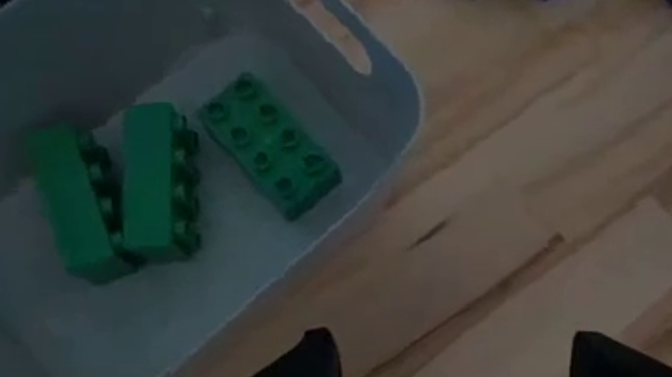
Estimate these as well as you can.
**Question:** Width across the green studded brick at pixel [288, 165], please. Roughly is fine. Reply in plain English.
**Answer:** 3 centimetres, roughly.

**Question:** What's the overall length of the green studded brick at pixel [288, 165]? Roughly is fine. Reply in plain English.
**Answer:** It measures roughly 7 centimetres.

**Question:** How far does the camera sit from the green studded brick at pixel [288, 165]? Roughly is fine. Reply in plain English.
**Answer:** About 26 centimetres.

